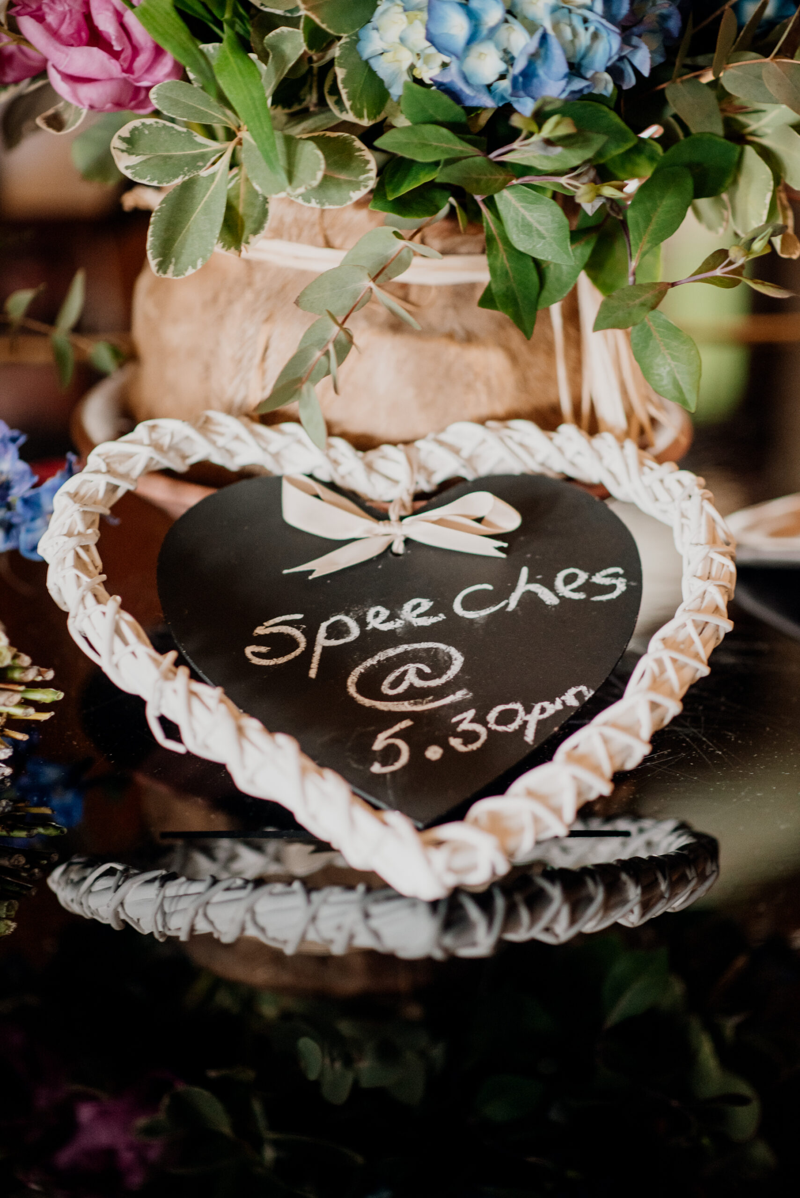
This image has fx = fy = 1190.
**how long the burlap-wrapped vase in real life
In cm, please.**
20.1 centimetres

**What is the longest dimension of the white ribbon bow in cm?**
7.4 centimetres

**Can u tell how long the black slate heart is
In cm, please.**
13.5 centimetres

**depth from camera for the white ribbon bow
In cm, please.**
38.2 centimetres

